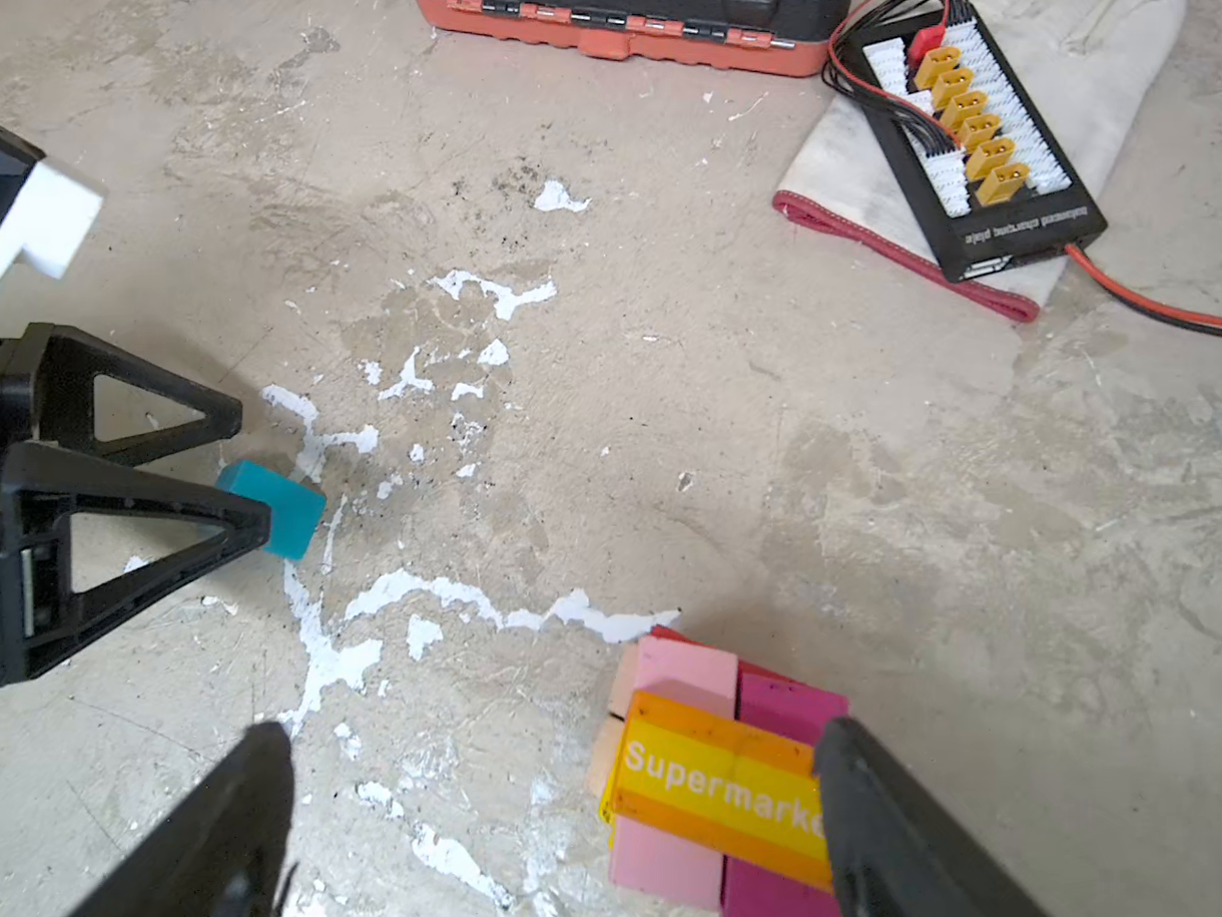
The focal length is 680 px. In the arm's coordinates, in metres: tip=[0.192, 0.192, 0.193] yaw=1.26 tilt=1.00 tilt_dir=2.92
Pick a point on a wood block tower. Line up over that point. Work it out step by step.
Wood block tower: at (672, 851)
Spot straight below the gripper: (605, 780)
Error right in the picture ~ 0.019 m
Error up in the picture ~ -0.016 m
Picture right, in the arm's axes = (cos(yaw), sin(yaw)) = (cos(1.26), sin(1.26)) = (0.306, 0.952)
Picture up, in the arm's axes = (-sin(yaw), cos(yaw)) = (-0.952, 0.306)
Move = error right * picture right + error up * picture up = 0.019 * (0.306, 0.952) + (-0.016) * (-0.952, 0.306) = (0.021, 0.013) m
New position = tip + move = (0.192, 0.192) + (0.021, 0.013) = (0.213, 0.205) m
Distance to move = sqrt(0.021**2 + 0.013**2) = 0.025 m
Lined up before the move (within 0.02 m)? 0.025 >= 0.02, so no
